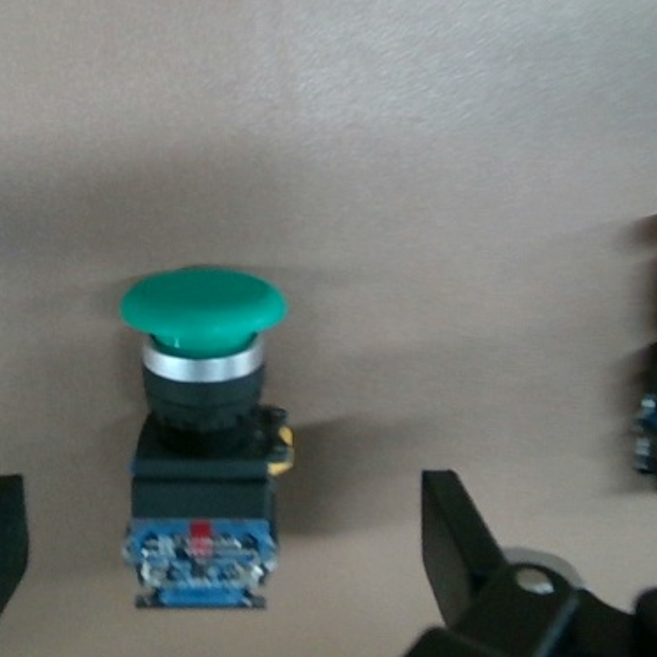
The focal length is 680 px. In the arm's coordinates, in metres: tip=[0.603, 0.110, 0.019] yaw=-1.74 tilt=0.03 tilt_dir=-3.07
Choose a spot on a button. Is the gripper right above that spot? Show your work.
Button: at (201, 395)
Spot straight below the gripper: (223, 485)
Error right in the image ~ -0.005 m
Error up in the image ~ 0.023 m
Image right, in the arm's axes = (cos(yaw), sin(yaw)) = (cos(-1.74), sin(-1.74)) = (-0.168, -0.986)
Image up, in the arm's axes = (-sin(yaw), cos(yaw)) = (0.986, -0.168)
Move = error right * image right + error up * image up = -0.005 * (-0.168, -0.986) + 0.023 * (0.986, -0.168) = (0.024, 0.001) m
Goal = tip + move = (0.603, 0.110) + (0.024, 0.001) = (0.627, 0.111) m
Distance to move = sqrt(0.024**2 + 0.001**2) = 0.024 m
Lined up (within 0.02 m)? 0.024 >= 0.02, so no
